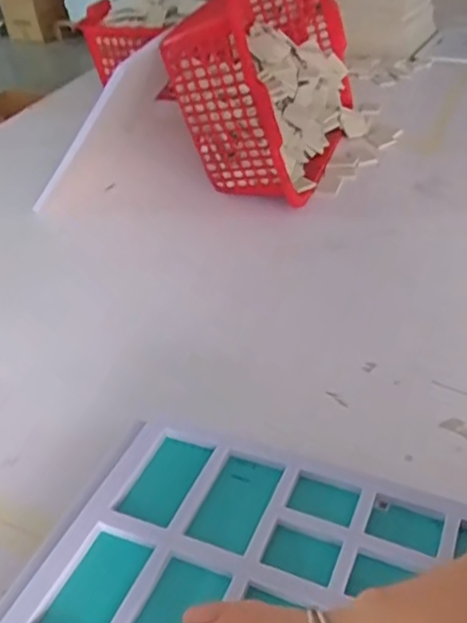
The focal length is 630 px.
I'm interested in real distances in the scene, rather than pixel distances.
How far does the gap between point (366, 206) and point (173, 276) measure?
0.349 m

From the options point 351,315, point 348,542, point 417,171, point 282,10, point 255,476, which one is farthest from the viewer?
point 282,10

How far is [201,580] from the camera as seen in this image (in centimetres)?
47.2

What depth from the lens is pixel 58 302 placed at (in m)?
0.887

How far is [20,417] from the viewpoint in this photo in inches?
30.99

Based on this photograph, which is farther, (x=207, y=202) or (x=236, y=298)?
(x=207, y=202)

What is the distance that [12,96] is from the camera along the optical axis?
2.008 m

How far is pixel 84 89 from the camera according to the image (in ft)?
4.498

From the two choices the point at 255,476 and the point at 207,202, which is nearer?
the point at 255,476

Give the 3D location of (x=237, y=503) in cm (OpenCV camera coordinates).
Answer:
(0.3, 15.5, 50.8)

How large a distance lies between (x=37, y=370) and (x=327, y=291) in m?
0.411

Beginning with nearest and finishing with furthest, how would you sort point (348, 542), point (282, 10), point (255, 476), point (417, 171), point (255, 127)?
point (348, 542), point (255, 476), point (255, 127), point (417, 171), point (282, 10)

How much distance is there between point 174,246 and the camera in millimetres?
971

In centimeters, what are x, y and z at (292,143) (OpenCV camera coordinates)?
(10.4, -29.4, 109.3)

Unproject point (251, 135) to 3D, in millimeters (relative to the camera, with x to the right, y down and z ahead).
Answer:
(28, -275, 978)

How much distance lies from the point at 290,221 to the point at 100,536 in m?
0.630

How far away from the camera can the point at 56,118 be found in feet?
4.307

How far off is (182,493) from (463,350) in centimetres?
40.8

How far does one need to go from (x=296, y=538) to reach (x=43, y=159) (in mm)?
1034

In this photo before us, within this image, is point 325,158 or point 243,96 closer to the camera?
point 243,96

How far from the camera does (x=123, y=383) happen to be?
795mm

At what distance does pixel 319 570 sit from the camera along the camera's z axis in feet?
1.547

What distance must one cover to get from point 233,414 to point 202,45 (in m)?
0.539
